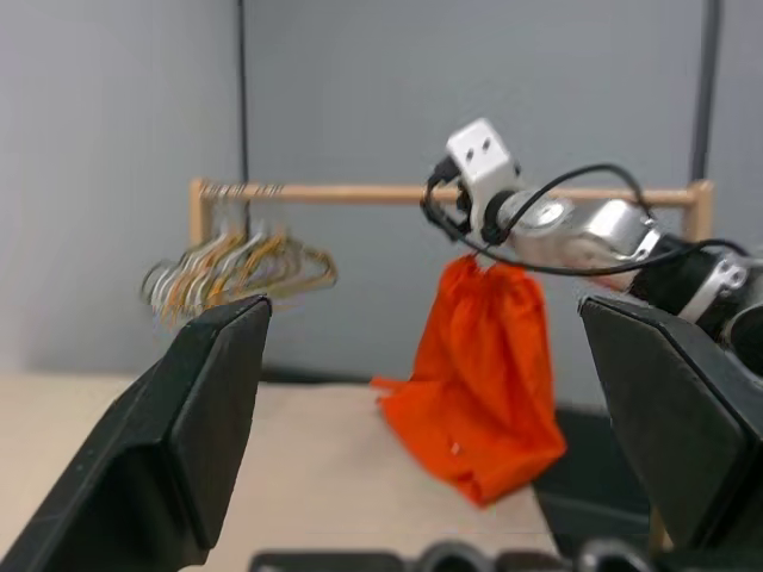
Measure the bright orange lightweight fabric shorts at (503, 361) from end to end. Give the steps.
True size ≈ 24.3 cm
Edge pixels: (432, 474), (543, 299)
Size in pixels = √((543 - 432)² + (474 - 299)²) = 207 px
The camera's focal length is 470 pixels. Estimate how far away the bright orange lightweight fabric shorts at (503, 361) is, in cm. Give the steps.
Distance = focal length · true size / size in pixels = 470 · 24.3 / 207 = 55.2 cm
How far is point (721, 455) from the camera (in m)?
0.063
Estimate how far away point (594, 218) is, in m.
0.374
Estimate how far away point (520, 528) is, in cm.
40.6
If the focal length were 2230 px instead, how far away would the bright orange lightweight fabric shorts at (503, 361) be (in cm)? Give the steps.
Distance = focal length · true size / size in pixels = 2230 · 24.3 / 207 = 261.8 cm
